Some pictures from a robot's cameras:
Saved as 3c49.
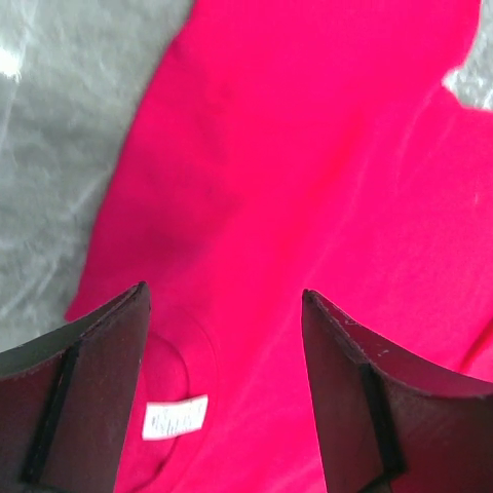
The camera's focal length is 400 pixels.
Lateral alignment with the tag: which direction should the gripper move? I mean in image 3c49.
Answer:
left
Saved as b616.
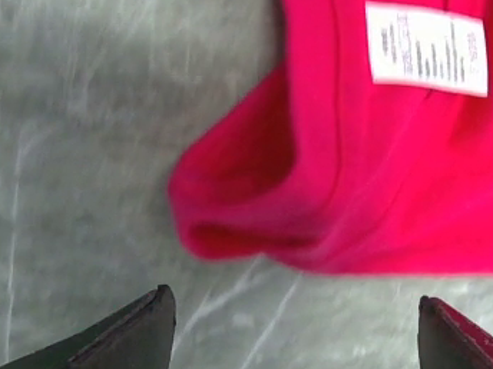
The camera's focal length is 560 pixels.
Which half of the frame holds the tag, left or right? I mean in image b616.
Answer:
right
